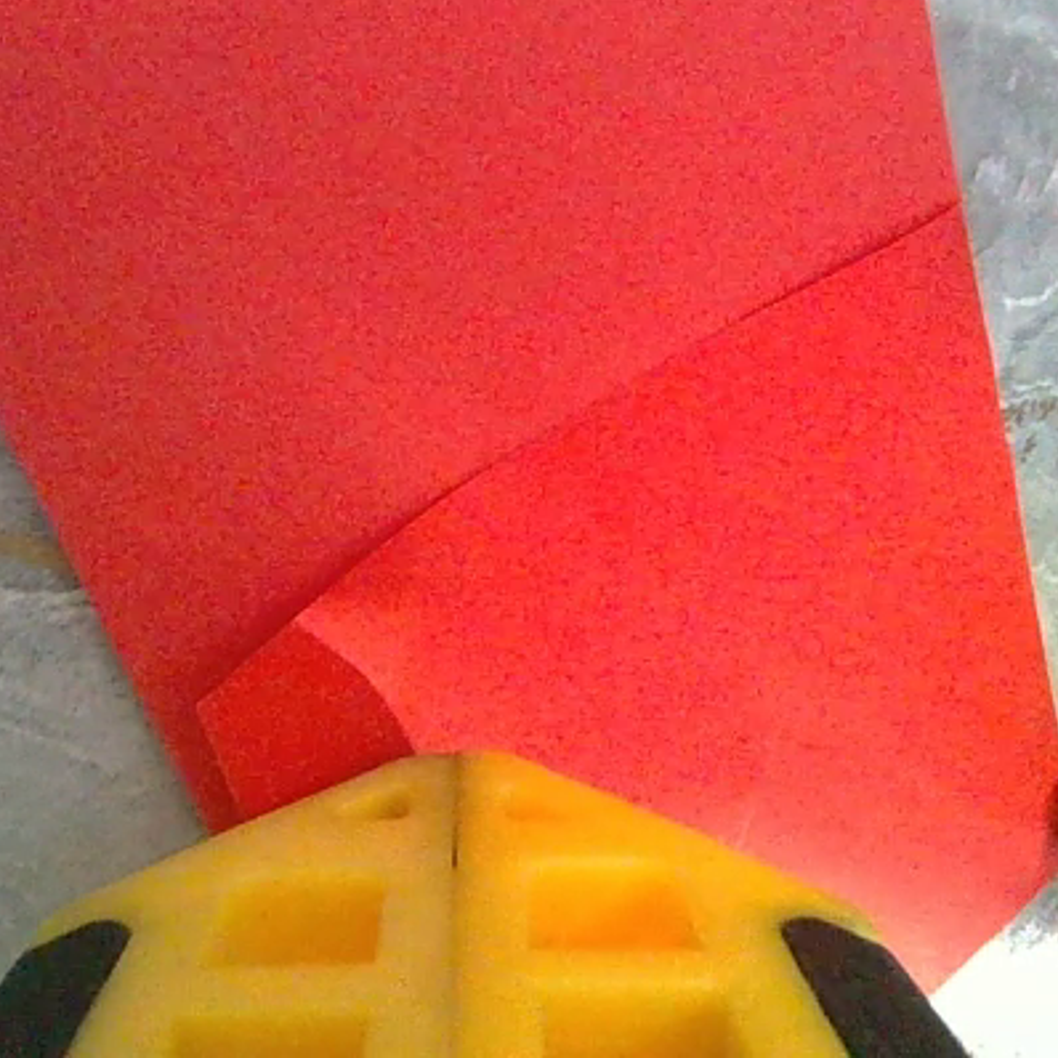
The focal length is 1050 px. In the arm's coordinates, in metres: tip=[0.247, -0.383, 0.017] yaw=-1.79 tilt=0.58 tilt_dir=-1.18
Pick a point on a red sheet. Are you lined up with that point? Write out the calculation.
Red sheet: at (317, 134)
Spot straight below the gripper: (442, 808)
Offset right in the image ≈ -0.012 m
Offset up in the image ≈ 0.058 m
Image right, in the arm's axes = (cos(yaw), sin(yaw)) = (cos(-1.79), sin(-1.79)) = (-0.217, -0.976)
Image up, in the arm's axes = (-sin(yaw), cos(yaw)) = (0.976, -0.217)
Move = offset right · image right + offset up · image up = -0.012 · (-0.217, -0.976) + 0.058 · (0.976, -0.217) = (0.059, -0.001) m
Target = tip + move = (0.247, -0.383) + (0.059, -0.001) = (0.306, -0.384) m
Length of the move = √(0.059² + (-0.001)²) = 0.059 m
Lined up (within 0.02 m)? 0.059 ≥ 0.02, so no
